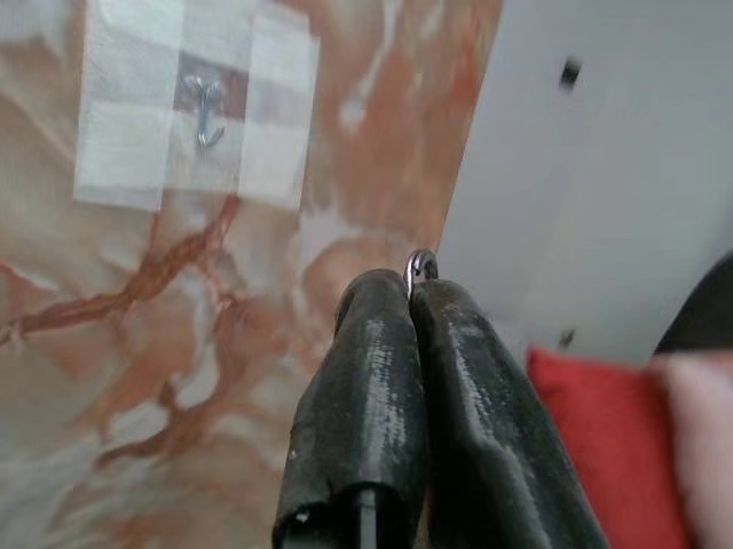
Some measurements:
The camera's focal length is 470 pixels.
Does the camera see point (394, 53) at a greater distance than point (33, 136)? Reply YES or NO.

YES

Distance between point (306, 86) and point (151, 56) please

About 7.3 cm

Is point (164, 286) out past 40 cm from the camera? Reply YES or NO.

NO

